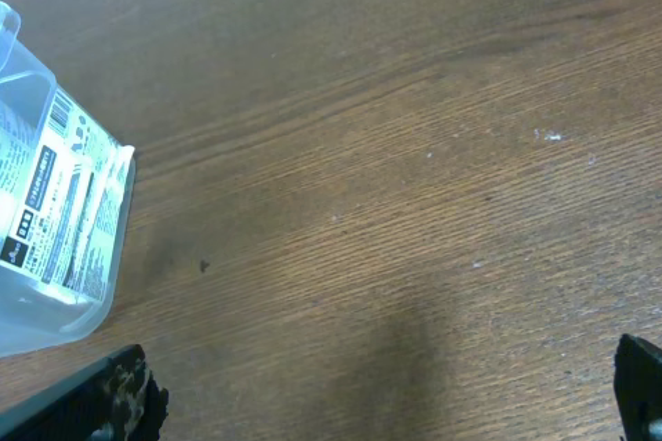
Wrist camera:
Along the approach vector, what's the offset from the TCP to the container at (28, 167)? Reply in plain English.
The approach depth from the fingertips to the container at (28, 167) is about 0.097m.

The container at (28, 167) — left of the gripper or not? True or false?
True.

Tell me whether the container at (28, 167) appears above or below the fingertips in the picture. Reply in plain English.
In the picture, the container at (28, 167) is above the fingertips.

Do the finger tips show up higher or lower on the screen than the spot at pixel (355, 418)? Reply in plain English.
The finger tips are higher in the photo.

